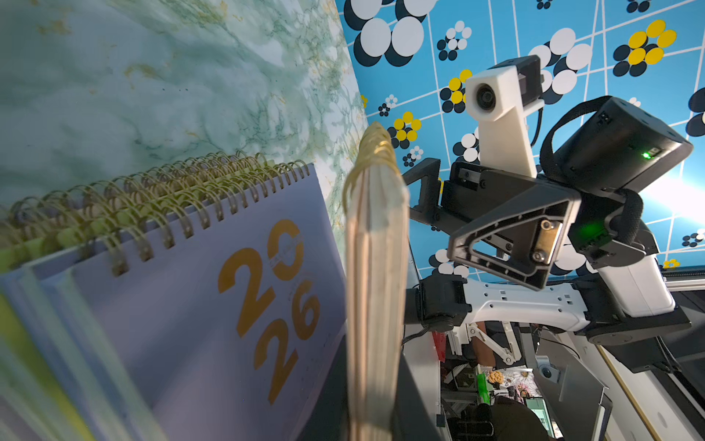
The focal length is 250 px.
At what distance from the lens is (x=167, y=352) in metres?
0.09

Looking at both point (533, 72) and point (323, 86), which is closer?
point (533, 72)

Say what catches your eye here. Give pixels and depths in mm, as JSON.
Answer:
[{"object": "lavender calendar", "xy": [198, 305], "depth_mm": 104}]

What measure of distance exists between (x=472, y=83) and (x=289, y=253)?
0.594 feet

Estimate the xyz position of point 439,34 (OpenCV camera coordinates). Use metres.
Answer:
(0.180, -0.387, 0.592)

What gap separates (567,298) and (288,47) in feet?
1.84

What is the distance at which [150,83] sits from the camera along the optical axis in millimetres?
162

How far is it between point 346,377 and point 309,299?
0.360 feet

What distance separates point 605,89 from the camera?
1.792ft

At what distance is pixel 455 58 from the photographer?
1.967 feet

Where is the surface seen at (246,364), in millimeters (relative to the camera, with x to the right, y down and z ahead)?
(-58, 72, 120)

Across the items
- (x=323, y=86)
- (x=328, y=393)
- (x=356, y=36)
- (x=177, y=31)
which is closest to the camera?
(x=328, y=393)

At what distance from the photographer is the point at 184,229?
0.341 feet

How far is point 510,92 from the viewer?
6.96 inches

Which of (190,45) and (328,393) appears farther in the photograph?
(190,45)

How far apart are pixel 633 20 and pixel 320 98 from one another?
65.5 cm

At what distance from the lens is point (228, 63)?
229 mm

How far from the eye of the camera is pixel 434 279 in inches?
18.48
